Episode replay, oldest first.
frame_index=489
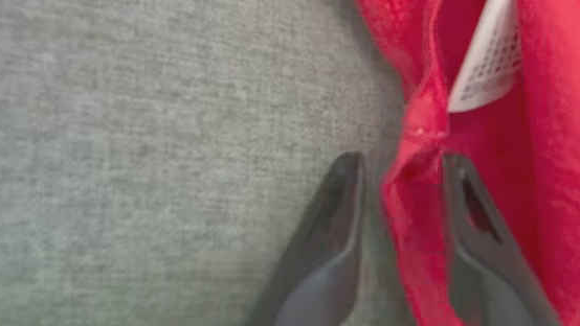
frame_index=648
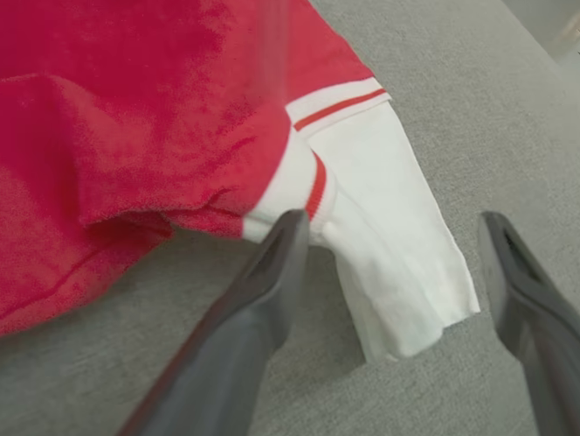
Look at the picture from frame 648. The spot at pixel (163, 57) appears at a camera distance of 120 millimetres.
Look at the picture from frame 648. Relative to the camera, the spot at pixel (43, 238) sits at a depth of 105 millimetres.
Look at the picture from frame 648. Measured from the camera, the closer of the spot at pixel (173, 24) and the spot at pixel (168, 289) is the spot at pixel (173, 24).
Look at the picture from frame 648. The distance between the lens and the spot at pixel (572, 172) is 326 millimetres.
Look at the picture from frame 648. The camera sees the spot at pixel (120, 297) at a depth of 137 millimetres.
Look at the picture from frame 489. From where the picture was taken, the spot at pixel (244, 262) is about 98 millimetres away.
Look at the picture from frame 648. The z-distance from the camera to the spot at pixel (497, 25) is 425 millimetres.
